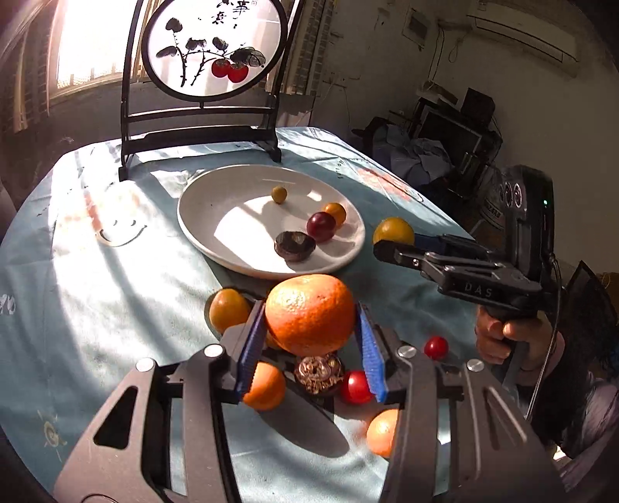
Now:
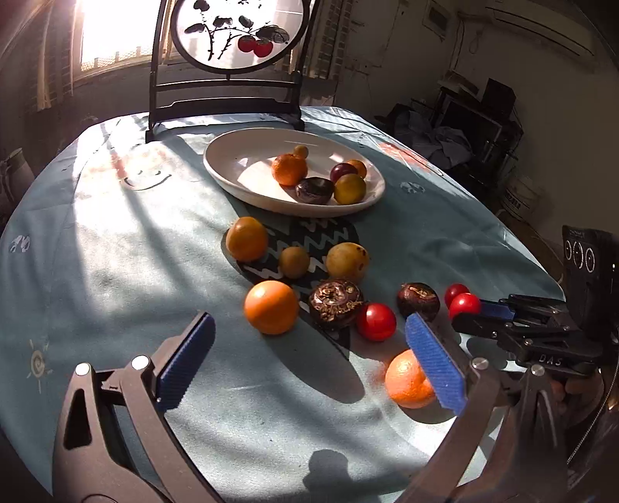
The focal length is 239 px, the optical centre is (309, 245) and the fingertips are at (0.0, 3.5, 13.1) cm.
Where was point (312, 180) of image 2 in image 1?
[291, 235]
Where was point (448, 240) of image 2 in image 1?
[428, 284]
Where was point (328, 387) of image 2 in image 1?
[317, 447]
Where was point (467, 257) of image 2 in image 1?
[446, 300]
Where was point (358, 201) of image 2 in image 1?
[338, 254]
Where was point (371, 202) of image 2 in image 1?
[351, 255]
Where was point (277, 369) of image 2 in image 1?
[272, 436]
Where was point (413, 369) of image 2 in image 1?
[390, 432]
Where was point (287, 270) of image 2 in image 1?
[272, 343]
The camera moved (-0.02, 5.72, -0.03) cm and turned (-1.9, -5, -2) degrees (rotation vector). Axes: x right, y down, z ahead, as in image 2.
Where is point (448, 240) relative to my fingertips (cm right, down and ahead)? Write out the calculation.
Same point in image 1: (428, 284)
Lens distortion: too large to triangulate
Depth by eye: about 28.9 cm
Right of the camera: about 19.3 cm
Down from the camera: about -0.8 cm
Offset = (right, down, depth) - fingertips = (19.3, -0.8, 28.9) - (0.0, 3.5, 13.1) = (19.3, -4.3, 15.8) cm
Is that point where the fingertips would close? no
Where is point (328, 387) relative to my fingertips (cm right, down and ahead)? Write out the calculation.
Same point in image 1: (317, 447)
Lens distortion: too large to triangulate
Depth by eye: about 14.3 cm
Right of the camera: about 1.3 cm
Down from the camera: about 9.8 cm
Offset = (right, down, depth) - fingertips = (1.3, 9.8, 14.3) - (0.0, 3.5, 13.1) = (1.3, 6.3, 1.2) cm
Is that point where the fingertips would close? no
